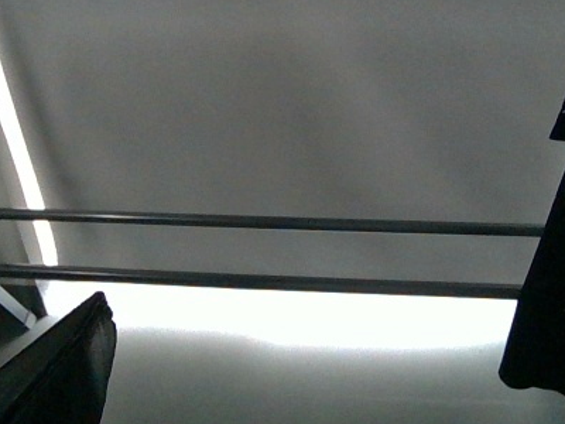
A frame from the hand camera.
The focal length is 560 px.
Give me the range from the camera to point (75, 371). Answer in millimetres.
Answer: 85
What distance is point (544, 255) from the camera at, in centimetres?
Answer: 79.5
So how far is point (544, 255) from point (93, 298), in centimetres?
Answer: 80.7
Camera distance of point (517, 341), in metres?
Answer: 0.860
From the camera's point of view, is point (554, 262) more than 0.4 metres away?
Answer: yep
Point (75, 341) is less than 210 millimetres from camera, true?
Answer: yep
